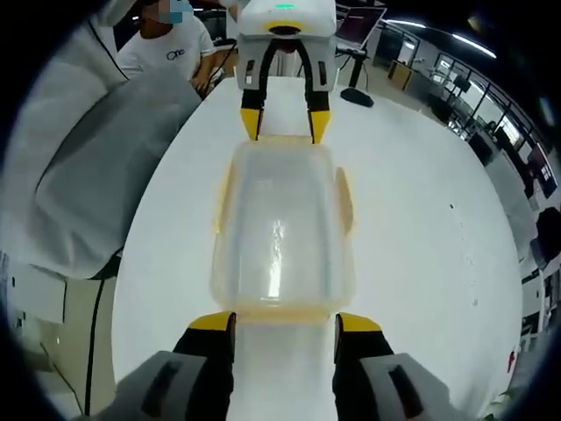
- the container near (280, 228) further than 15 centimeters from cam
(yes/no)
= Yes.
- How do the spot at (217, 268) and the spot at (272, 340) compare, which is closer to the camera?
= spot at (272, 340)
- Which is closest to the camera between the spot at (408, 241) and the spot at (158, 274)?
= spot at (158, 274)
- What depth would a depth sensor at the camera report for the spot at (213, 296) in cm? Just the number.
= 18.3
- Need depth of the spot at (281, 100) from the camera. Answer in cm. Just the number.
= 38.4
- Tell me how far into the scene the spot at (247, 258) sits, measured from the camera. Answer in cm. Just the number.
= 19.9
